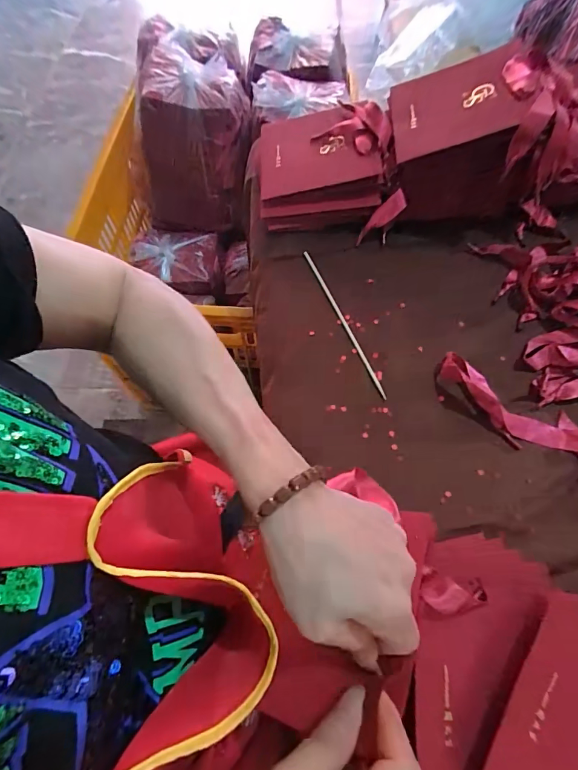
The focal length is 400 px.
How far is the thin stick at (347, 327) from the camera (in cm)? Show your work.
Edge pixels: (304, 251), (385, 400)
Actual span ≈ 17.8 cm
Span in pixels = sqrt((385 - 304)^2 + (400 - 251)^2) = 170 px
Distance = focal length * actual span / span in pixels = 400 * 17.8 / 170 = 41.9 cm
